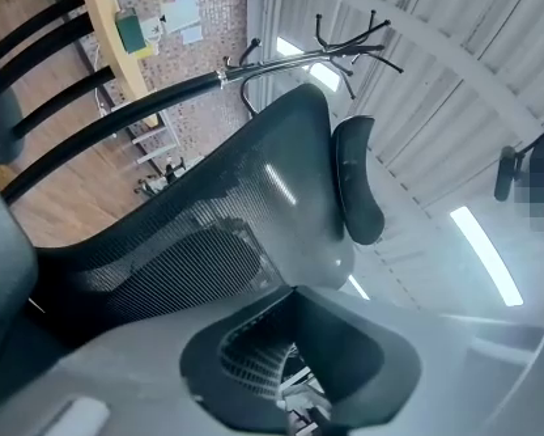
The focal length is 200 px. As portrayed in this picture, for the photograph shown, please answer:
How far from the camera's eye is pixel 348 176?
1.348 ft

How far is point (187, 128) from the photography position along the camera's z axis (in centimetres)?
322.0

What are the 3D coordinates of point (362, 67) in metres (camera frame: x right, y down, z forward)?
(1.040, -1.717, 1.726)

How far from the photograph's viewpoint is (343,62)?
74.27 inches

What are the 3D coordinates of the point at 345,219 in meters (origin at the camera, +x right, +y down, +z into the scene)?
(0.185, 0.006, 0.477)

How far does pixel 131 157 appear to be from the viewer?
2.521 metres

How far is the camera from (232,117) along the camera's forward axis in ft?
11.591

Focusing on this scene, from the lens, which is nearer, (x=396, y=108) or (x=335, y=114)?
(x=396, y=108)

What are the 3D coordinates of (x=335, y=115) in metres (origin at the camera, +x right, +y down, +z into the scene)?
(0.936, -1.503, 2.575)

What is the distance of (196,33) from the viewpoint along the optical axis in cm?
191.9

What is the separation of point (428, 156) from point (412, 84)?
2.638 feet

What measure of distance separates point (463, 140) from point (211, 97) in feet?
11.798

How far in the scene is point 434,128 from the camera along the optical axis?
58.28 inches

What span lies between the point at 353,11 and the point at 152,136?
341.6cm

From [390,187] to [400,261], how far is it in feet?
4.901

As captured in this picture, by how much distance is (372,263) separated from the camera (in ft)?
11.726

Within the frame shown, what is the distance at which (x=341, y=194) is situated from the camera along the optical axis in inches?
16.92

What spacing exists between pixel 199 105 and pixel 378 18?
2908 mm

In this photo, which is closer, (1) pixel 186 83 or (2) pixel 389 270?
(1) pixel 186 83

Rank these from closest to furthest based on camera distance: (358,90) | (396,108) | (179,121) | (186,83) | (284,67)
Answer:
(186,83) → (284,67) → (396,108) → (358,90) → (179,121)

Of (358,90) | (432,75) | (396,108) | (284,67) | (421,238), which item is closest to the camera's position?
(284,67)

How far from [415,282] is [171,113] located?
5.064 m

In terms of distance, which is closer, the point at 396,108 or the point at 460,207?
the point at 460,207
